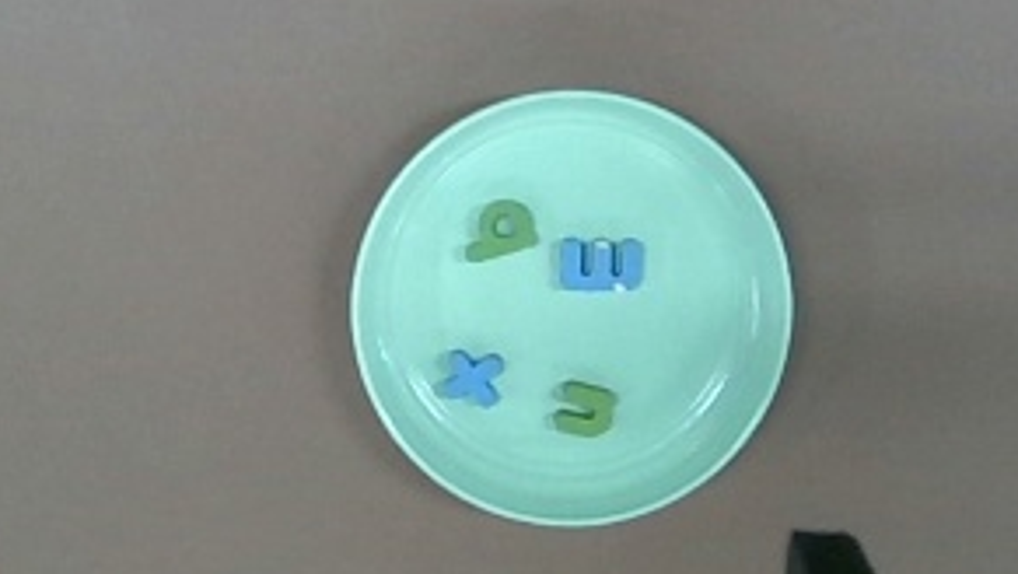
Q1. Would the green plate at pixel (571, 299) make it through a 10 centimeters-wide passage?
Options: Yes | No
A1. No

